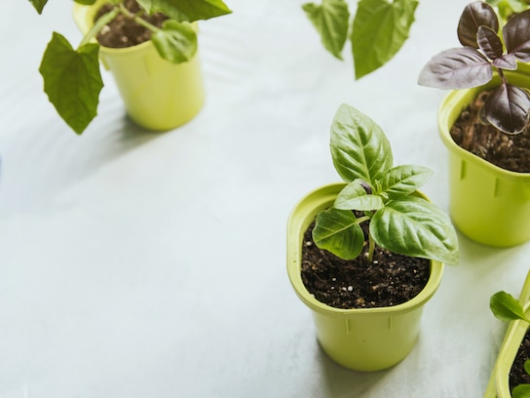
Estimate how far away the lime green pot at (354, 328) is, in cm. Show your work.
Endpoints: (286, 229), (418, 337)
Physical size ≈ 9.9 cm
Apparent size = √((418 - 286)² + (337 - 229)²) = 171 px
Focal length ≈ 1010 px
Depth = focal length × physical size / apparent size = 1010 × 9.9 / 171 = 58.5 cm
